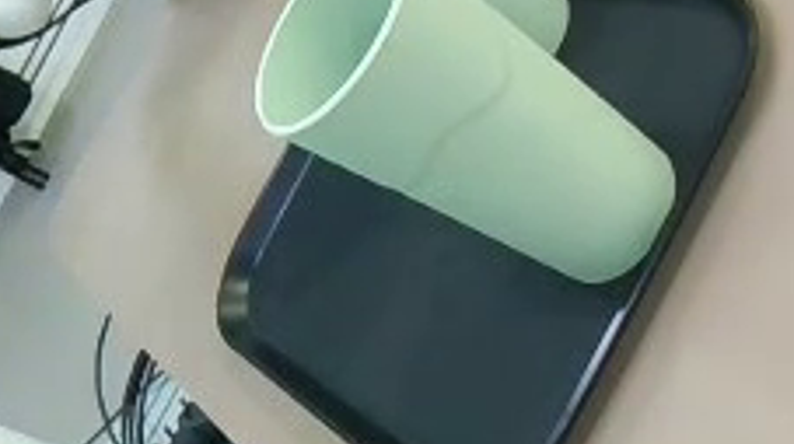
Can you tell me if the mint cup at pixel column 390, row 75 is too wide for a gripper that opens to 3.2cm? (Y/N)
Y
which way does the mint cup move in the image to get to the black tray at pixel column 442, row 347, up or down?
down
